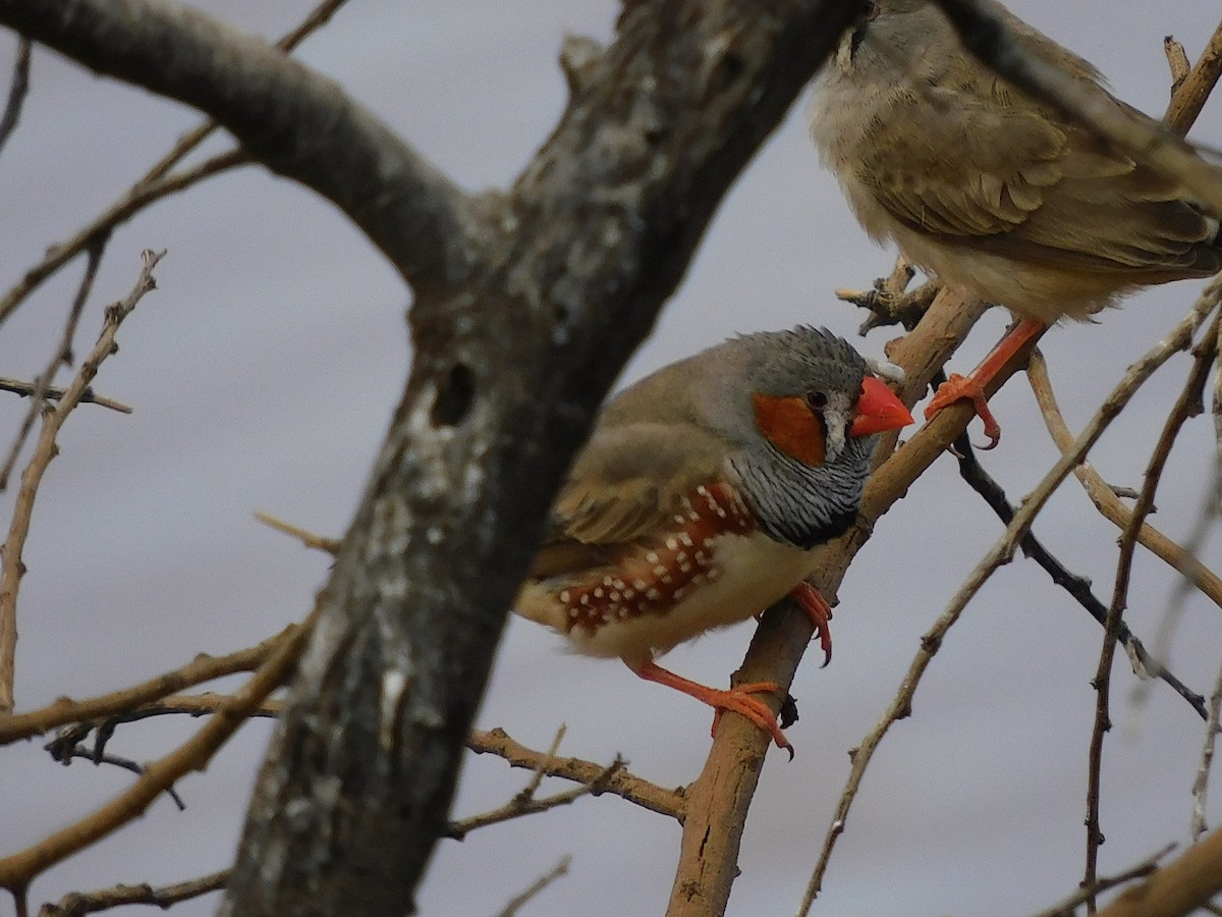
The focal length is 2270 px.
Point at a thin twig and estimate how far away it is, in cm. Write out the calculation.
Location: (1064, 574)
Opposite edges: (954, 441), (1202, 717)
Apparent size = √((1202 − 954)² + (717 − 441)²) = 371 px
True size ≈ 5.5 cm
Distance from the camera = focal length × true size ÷ apparent size = 2270 × 5.5 ÷ 371 = 33.7 cm
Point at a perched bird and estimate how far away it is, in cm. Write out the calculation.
Location: (709, 502)
Opposite edges: (576, 646), (851, 348)
Apparent size = √((851 − 576)² + (646 − 348)²) = 405 px
True size ≈ 6.1 cm
Distance from the camera = focal length × true size ÷ apparent size = 2270 × 6.1 ÷ 405 = 34.2 cm
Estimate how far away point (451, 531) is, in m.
0.196
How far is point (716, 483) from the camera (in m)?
0.338
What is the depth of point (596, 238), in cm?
19.5
